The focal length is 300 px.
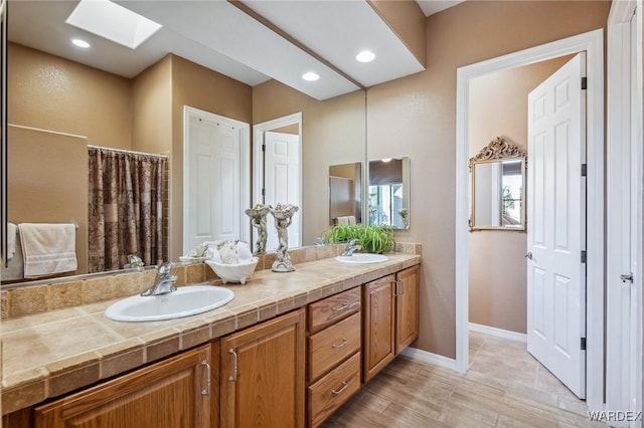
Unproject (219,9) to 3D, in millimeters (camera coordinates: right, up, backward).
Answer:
(-562, 1127, -1675)

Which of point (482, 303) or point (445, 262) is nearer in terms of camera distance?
point (445, 262)

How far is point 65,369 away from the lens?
0.73m

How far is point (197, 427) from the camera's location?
997 mm

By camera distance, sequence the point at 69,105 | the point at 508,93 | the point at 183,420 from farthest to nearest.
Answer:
the point at 508,93
the point at 69,105
the point at 183,420

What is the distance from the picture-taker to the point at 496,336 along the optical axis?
9.91 ft

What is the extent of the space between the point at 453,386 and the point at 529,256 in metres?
1.29

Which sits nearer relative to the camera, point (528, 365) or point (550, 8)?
point (550, 8)

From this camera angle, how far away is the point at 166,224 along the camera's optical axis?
1.50 m

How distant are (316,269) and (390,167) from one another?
4.18ft

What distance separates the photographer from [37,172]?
1.12 metres

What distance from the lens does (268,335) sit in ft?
4.10

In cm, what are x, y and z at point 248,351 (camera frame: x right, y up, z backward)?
(-28, -53, -117)

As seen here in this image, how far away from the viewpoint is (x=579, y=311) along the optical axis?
1.99 meters

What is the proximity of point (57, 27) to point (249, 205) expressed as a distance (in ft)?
3.70

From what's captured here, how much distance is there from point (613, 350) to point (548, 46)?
194 centimetres

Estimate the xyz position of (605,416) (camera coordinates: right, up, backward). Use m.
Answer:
(1.68, -1.20, -1.80)

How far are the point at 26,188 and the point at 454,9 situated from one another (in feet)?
9.67

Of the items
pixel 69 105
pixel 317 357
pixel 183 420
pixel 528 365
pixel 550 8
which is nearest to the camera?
pixel 183 420

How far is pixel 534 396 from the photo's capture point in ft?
6.70

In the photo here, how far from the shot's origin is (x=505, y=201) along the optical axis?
3.02m

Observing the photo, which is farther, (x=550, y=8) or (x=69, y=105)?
(x=550, y=8)

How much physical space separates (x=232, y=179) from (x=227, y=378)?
1094mm
